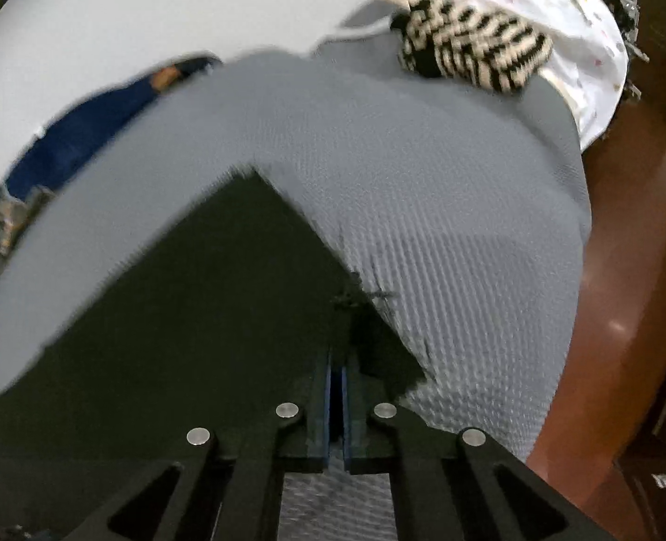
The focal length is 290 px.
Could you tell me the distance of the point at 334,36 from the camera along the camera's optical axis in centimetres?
49.6

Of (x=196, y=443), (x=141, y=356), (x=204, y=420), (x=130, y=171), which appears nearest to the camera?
(x=196, y=443)

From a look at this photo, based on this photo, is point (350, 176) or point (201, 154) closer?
point (350, 176)

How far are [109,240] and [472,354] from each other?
355 millimetres

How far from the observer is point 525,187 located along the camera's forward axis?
0.231m

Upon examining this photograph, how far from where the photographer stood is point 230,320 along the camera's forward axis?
18.4 cm

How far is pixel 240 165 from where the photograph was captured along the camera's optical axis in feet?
0.845

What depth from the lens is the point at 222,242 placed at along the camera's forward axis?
0.706 feet

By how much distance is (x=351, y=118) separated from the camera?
27.3 cm

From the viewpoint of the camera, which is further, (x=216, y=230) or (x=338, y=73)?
(x=338, y=73)

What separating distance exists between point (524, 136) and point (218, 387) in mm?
435

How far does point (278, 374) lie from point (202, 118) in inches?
13.59

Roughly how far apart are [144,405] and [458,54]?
574 millimetres

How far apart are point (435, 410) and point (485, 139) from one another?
0.295 meters

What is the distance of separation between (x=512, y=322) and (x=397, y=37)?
568 millimetres

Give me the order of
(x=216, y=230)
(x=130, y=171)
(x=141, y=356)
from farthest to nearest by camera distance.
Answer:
(x=130, y=171)
(x=216, y=230)
(x=141, y=356)

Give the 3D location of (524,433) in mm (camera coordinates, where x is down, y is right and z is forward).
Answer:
(104, 123, 133)

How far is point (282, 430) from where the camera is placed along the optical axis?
2.75 inches

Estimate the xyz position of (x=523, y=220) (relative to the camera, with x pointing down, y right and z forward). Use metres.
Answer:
(-0.044, 0.162, 0.205)

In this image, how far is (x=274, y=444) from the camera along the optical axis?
6.3 cm

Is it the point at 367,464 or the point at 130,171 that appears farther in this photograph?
the point at 130,171

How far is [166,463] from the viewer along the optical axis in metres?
0.051

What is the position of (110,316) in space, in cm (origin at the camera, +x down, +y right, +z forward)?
(3.9, -19.9, 19.9)
